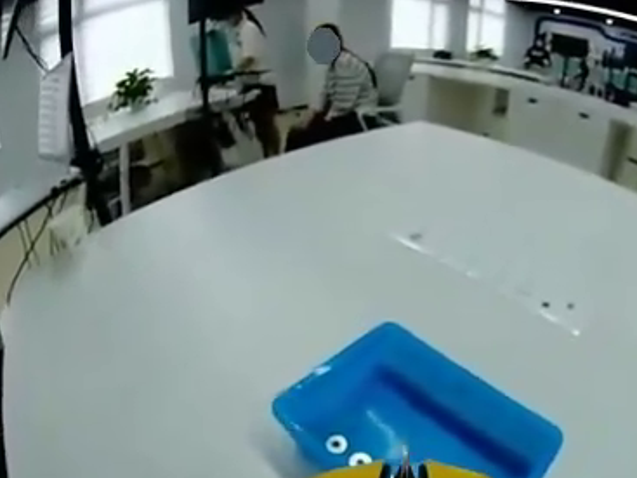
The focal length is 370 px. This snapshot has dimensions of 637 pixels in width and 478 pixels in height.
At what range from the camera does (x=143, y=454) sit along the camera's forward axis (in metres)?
0.249

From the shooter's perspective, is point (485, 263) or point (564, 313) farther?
point (485, 263)

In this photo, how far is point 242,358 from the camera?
33.5 centimetres

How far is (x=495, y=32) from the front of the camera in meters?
5.053

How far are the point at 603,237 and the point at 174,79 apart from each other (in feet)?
13.920

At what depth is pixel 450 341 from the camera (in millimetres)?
323

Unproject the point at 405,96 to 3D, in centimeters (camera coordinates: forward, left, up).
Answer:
(304.3, -71.2, 128.5)

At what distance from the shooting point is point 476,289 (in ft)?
1.259

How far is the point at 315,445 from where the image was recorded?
20.7 centimetres

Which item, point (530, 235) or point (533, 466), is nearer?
point (533, 466)

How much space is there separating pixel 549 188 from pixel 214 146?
1.901 meters

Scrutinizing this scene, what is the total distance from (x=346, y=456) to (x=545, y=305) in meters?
0.275

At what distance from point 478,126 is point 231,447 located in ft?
12.058

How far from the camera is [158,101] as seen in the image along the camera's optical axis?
102.90 inches

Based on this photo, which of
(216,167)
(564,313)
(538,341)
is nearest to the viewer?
(538,341)

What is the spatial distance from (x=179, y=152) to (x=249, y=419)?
2.624m

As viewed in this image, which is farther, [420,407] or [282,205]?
[282,205]

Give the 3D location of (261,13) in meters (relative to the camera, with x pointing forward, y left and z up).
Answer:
(3.793, 0.826, 2.697)

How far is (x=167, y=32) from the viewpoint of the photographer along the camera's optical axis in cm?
336.7

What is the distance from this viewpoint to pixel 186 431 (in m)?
0.268

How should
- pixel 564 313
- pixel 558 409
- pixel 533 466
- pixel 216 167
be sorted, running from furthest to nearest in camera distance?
pixel 216 167 > pixel 564 313 > pixel 558 409 > pixel 533 466

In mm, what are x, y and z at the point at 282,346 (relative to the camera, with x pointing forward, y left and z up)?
(343, 37, -102)

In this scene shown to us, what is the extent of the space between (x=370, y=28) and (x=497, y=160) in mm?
3604
